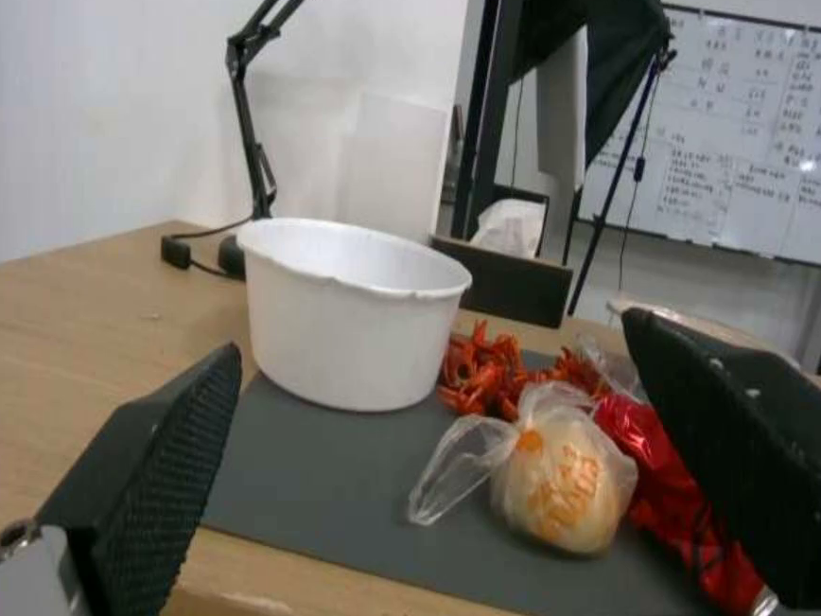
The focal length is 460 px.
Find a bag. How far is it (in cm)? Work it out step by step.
Position in the image: (562, 482)
Opposite edges: (439, 444), (636, 480)
Size in pixels = √((636 - 439)² + (480 - 444)²) = 200 px
Physical size ≈ 12.4 cm
Distance from the camera = focal length × physical size / size in pixels = 460 × 12.4 / 200 = 28.5 cm
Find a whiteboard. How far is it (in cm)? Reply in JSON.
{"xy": [745, 148], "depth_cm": 237.2}
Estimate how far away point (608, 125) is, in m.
1.27
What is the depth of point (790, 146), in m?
2.35
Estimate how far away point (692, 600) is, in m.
0.27
